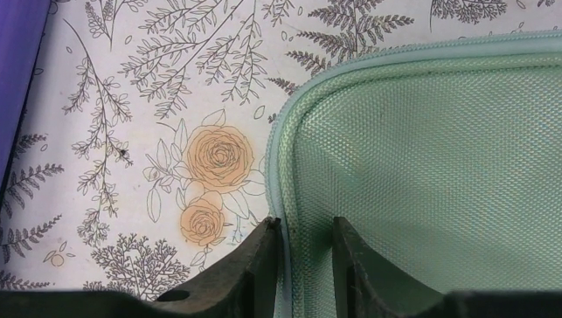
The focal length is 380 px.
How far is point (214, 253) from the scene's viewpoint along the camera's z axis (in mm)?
233

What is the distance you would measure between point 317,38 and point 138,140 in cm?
12.1

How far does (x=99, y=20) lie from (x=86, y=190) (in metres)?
0.098

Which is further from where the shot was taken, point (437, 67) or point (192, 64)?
point (192, 64)

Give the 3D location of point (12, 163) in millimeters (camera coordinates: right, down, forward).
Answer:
(-156, 3, 230)

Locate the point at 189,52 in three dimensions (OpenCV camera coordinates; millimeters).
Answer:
(-52, -61, 224)

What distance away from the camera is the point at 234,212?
0.758 feet

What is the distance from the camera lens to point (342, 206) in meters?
0.152

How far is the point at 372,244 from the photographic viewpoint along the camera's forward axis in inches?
6.21

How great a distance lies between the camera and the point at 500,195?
164 mm

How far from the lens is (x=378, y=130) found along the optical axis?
0.153 meters

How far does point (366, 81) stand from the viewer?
14.7 cm

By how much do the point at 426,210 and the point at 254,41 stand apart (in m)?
0.135

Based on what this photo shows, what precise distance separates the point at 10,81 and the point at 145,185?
0.283ft

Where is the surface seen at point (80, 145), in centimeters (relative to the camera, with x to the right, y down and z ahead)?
(-11.6, -0.8, 22.9)

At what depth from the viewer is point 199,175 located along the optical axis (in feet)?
0.753

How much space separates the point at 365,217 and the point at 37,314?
0.135 metres

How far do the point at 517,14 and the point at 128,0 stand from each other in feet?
0.749

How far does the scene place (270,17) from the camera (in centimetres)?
22.3

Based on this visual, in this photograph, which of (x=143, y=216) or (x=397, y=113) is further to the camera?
(x=143, y=216)

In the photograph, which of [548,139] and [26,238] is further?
[26,238]
